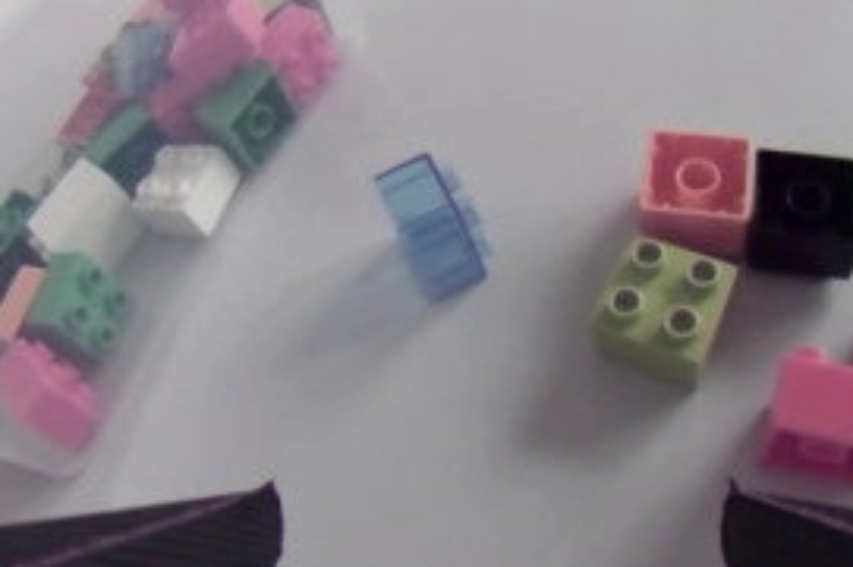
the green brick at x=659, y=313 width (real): 3.1cm
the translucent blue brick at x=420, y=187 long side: 4.3cm
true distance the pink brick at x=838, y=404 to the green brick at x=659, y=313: 5.5cm
